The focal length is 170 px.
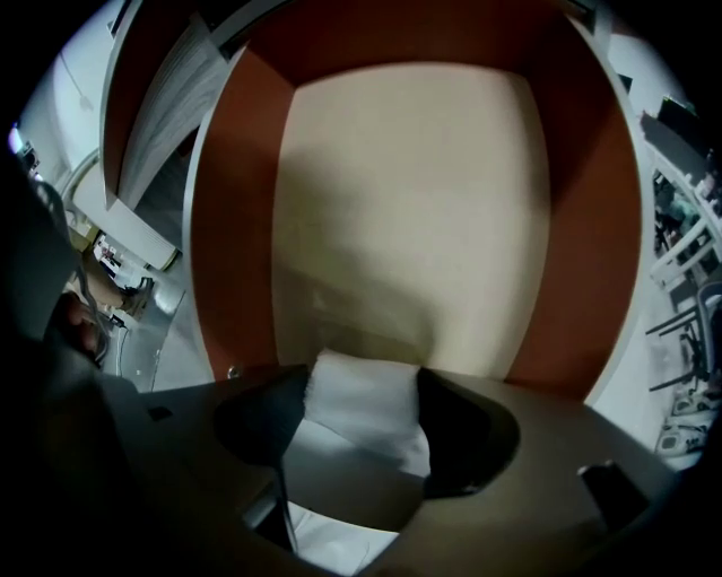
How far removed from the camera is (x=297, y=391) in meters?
0.074

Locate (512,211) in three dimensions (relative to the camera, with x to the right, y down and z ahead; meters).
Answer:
(0.078, -0.039, 0.066)

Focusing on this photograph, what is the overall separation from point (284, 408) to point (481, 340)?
4.18 inches

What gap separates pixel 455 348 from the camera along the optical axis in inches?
3.47

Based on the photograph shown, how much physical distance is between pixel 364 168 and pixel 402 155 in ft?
0.076

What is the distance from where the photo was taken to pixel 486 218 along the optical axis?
0.072 meters

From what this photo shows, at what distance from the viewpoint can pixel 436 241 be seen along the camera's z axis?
8.2 cm

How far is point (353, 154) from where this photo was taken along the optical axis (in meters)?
0.086

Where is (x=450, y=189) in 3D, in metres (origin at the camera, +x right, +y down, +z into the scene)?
(0.046, -0.051, 0.075)

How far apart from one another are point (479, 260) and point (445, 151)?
61mm

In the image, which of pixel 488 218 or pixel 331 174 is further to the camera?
pixel 331 174

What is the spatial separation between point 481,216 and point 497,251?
0.020 metres

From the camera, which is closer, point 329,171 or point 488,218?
point 488,218

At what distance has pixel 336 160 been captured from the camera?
9.0 cm

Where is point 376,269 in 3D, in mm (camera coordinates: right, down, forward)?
(9, -11, 95)

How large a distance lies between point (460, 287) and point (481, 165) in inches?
2.65

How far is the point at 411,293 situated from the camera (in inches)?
3.57

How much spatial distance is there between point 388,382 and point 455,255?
7.3cm

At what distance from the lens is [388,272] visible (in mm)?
93

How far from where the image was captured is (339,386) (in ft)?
0.265
